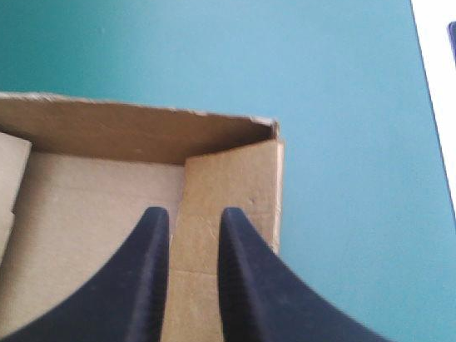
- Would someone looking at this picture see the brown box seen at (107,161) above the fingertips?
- Yes.
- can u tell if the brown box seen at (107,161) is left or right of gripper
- Left.
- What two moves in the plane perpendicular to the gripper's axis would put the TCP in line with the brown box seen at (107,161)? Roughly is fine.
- 79 mm left and 94 mm down.
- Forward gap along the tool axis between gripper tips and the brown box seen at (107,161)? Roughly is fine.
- 252 mm.
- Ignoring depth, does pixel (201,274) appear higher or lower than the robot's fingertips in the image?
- Lower.
